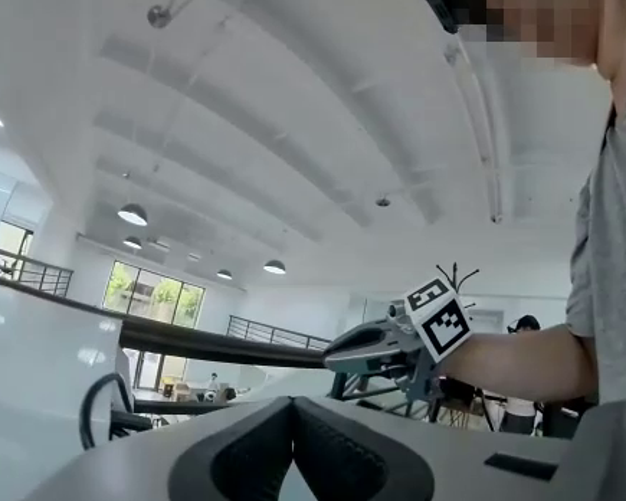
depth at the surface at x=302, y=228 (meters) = 5.63
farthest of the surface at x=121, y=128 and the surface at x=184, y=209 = surface at x=184, y=209
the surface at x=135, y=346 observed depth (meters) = 0.40
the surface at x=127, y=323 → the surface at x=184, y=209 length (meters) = 5.65
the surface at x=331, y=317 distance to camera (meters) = 5.21
